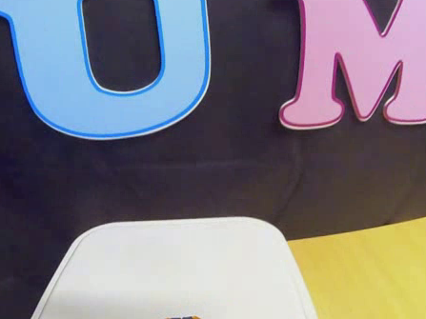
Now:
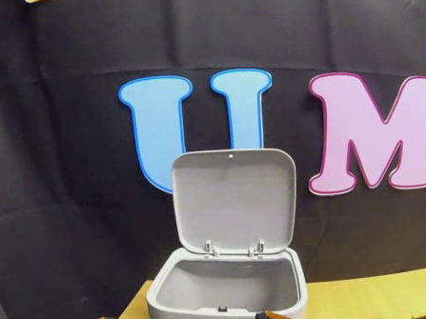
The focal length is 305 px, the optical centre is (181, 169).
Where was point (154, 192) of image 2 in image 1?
[51, 133]
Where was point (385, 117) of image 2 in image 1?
[382, 28]
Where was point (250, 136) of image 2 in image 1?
[190, 43]
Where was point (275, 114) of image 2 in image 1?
[226, 21]
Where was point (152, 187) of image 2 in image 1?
[45, 126]
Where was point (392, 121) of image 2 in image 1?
[390, 34]
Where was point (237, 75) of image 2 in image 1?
out of view
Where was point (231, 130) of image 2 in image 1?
[160, 36]
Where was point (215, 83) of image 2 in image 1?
out of view
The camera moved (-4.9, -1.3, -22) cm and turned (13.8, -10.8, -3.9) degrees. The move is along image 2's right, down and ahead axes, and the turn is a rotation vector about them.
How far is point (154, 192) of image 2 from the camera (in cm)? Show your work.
Same point in image 1: (51, 133)
Lens distortion: too large to triangulate
Estimated depth ≈ 71.3 cm
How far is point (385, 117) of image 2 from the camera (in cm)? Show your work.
Same point in image 1: (382, 28)
Lens distortion: too large to triangulate
Estimated depth ≈ 57.5 cm
